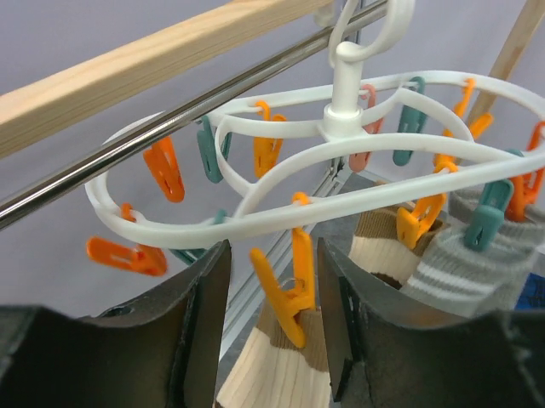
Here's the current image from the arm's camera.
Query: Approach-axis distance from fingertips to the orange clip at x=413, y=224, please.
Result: ~51 millimetres
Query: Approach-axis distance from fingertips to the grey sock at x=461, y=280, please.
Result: ~19 millimetres
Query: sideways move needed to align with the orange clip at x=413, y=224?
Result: 93 millimetres right
